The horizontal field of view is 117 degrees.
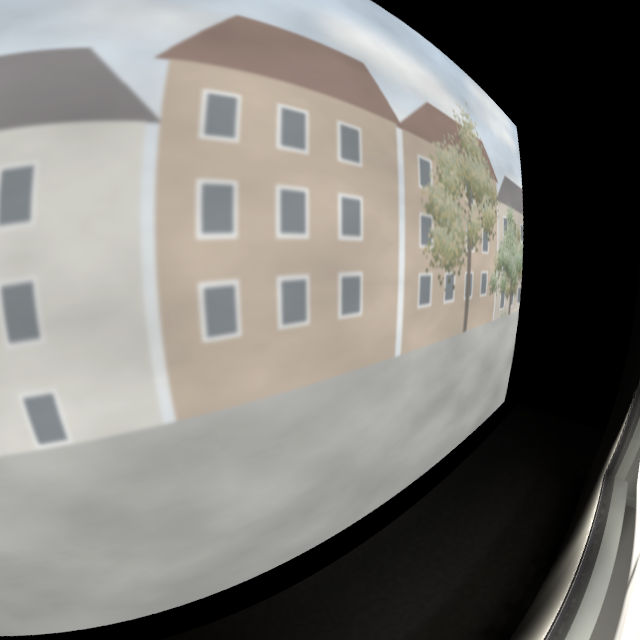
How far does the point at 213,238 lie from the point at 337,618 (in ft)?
7.38

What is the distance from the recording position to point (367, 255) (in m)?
1.81

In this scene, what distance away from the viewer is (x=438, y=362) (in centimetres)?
255.1

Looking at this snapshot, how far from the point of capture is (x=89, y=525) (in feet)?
3.26

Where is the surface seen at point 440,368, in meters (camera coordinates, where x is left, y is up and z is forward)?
(-1.058, -0.426, 2.594)

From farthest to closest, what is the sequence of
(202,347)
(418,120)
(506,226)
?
1. (506,226)
2. (418,120)
3. (202,347)

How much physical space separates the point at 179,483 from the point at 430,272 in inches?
84.49

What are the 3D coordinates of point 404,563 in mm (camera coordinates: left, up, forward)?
(-605, -1743, 1715)

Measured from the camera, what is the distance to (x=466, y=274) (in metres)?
2.64

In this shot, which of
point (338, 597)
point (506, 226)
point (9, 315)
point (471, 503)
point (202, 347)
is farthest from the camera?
point (506, 226)

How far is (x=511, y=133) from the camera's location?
3.20 m

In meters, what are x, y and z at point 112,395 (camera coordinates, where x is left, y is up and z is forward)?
(0.849, -0.309, 1.063)

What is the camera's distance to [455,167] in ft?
7.59

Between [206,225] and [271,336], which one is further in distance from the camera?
[271,336]

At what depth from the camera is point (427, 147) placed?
2.04 metres

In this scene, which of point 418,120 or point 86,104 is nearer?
point 86,104

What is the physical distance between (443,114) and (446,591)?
363.6 cm

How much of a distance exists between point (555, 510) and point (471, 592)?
1.21m

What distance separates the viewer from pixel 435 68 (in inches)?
78.88

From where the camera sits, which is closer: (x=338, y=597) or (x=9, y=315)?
(x=9, y=315)

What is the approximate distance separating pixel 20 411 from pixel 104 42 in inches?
61.24

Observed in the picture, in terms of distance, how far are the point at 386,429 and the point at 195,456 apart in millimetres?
1440

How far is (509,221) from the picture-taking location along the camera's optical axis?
326.6cm
